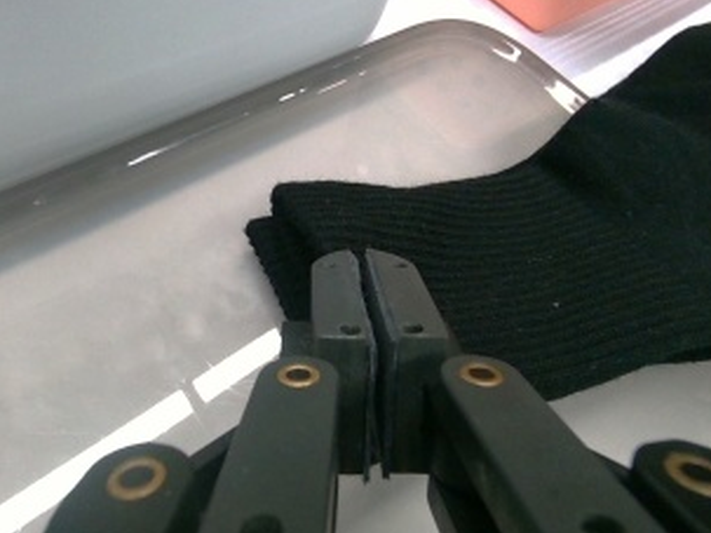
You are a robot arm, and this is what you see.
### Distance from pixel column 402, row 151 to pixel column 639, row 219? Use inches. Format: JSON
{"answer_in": 3.0}

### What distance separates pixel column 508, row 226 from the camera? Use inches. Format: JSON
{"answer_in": 6.2}

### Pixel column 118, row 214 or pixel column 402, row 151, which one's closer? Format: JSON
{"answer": "pixel column 118, row 214"}

